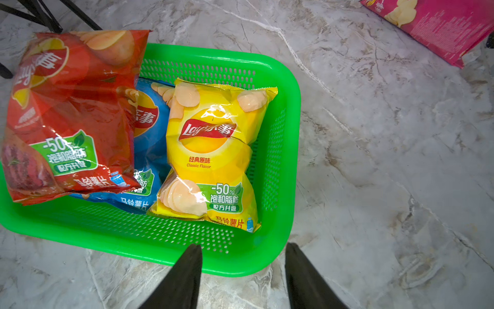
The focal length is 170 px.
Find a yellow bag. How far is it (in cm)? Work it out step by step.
Location: (217, 114)
Edges: (204, 219), (228, 85)
Size in the image = √((228 - 204)² + (219 - 85)²) = 136 px
Real size ≈ 18.3 cm
Depth = focal length × real size / size in the image = 170 × 18.3 / 136 = 22.9 cm
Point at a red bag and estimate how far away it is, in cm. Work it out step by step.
Location: (67, 149)
Edges: (69, 194), (78, 32)
Size in the image = √((78 - 69)² + (194 - 32)²) = 162 px
Real size ≈ 16.7 cm
Depth = focal length × real size / size in the image = 170 × 16.7 / 162 = 17.5 cm
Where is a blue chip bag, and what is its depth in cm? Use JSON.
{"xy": [151, 168], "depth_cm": 25.4}
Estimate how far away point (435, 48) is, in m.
0.34
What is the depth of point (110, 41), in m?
0.19
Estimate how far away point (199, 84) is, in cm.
26.1
